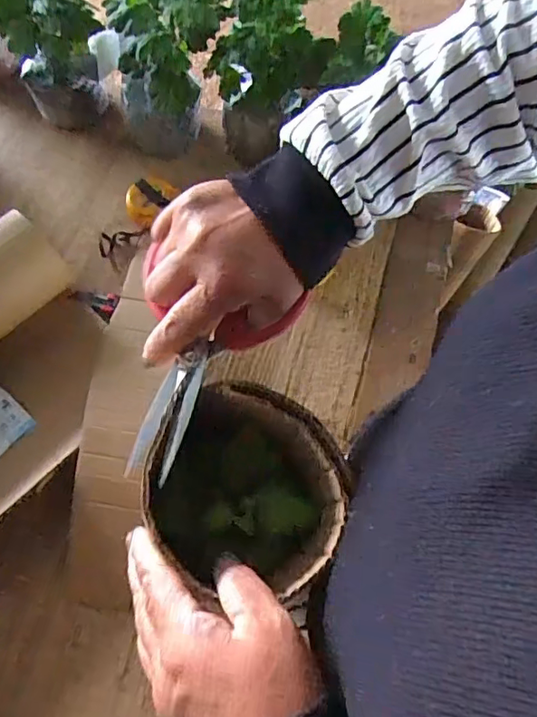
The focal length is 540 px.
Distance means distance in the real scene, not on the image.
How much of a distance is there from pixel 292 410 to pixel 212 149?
0.575 meters

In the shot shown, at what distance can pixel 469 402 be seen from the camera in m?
0.266

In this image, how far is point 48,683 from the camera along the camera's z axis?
59.5cm

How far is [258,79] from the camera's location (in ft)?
2.340

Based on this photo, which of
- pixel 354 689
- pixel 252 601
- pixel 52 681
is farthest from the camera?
pixel 52 681

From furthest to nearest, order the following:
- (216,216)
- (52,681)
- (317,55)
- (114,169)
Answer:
1. (114,169)
2. (317,55)
3. (52,681)
4. (216,216)

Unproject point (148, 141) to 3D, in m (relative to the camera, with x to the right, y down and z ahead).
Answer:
(-0.185, -0.335, 0.790)

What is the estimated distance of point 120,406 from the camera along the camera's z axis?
0.626m

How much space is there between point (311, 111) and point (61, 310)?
20.89 inches

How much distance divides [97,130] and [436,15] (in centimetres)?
179.2

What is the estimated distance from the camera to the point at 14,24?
0.683 metres

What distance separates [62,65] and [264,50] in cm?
32.1

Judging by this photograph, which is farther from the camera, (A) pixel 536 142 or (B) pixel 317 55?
(B) pixel 317 55

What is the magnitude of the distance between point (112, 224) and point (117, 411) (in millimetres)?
303

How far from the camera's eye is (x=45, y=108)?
32.50 inches

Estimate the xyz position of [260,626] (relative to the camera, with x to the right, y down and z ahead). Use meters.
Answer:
(-0.004, 0.123, 0.263)

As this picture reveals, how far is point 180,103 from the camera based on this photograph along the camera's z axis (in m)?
0.730

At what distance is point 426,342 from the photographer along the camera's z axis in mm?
765

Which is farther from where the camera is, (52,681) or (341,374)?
(341,374)

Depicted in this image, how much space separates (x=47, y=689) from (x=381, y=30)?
2.739 feet

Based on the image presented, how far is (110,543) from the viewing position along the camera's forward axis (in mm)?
605

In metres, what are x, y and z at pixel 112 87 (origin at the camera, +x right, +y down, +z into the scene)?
(-0.262, -0.454, 0.846)

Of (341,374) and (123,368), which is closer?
(123,368)
